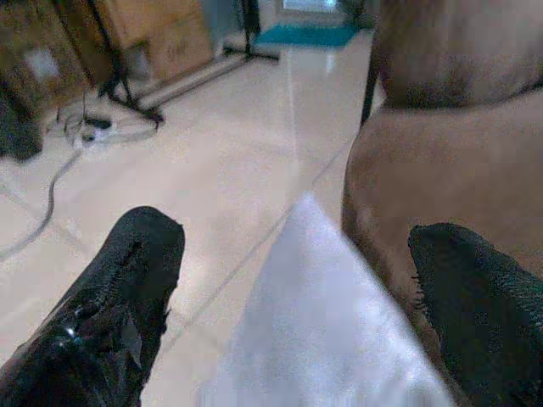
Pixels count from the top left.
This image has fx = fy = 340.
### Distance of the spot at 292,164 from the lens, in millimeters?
Approximately 988 millimeters.

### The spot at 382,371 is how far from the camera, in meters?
Roughly 0.237 meters.

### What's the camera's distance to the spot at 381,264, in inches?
12.2 inches from the camera.

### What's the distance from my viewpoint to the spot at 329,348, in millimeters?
262 millimeters, roughly.

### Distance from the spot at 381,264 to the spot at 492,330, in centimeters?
roughly 25.2 centimeters

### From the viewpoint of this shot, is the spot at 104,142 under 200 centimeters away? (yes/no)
yes

